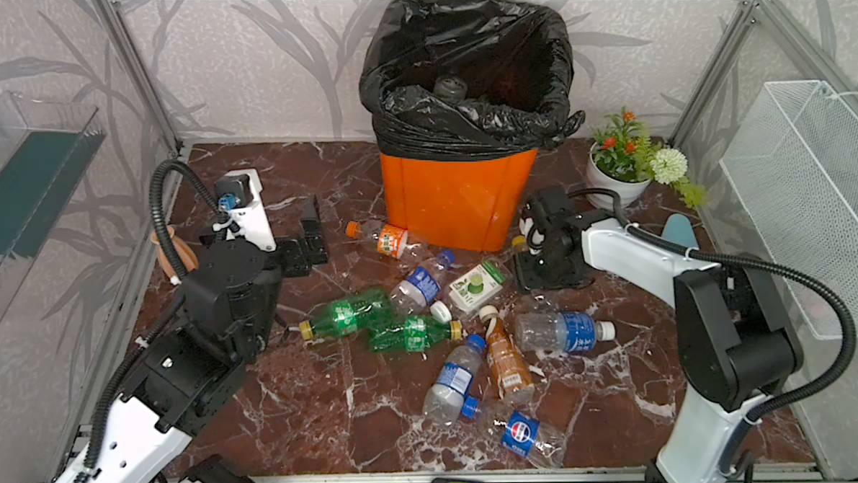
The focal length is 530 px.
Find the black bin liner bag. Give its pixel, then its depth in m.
(455, 78), 1.038 m
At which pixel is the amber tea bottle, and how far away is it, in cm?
(501, 349), 85.9 cm
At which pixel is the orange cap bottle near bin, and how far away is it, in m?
(395, 242), 0.992 m
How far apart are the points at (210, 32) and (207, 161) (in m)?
0.296
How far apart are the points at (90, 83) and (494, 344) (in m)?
0.853
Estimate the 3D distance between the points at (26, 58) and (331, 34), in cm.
51.1
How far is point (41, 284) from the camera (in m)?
0.837
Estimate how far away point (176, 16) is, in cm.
102.2
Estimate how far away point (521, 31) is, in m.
0.925
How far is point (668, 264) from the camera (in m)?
0.565
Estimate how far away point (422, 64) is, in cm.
102.0
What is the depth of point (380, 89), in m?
0.752
